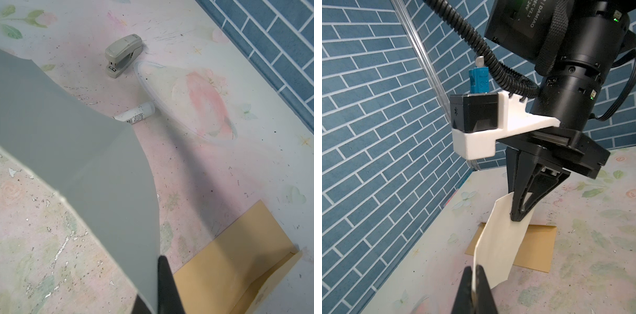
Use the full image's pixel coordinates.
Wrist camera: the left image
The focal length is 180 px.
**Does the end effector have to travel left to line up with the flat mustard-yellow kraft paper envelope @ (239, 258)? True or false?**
False.

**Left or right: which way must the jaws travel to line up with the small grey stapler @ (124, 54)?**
Left.

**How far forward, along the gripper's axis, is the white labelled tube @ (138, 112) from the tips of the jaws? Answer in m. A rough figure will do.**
About 0.28 m.

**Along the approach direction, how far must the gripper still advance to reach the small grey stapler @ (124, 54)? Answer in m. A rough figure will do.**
About 0.36 m.

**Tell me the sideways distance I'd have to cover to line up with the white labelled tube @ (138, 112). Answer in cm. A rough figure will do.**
Left: 3 cm.

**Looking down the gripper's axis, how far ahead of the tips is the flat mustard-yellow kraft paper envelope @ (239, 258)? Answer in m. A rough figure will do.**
About 0.14 m.

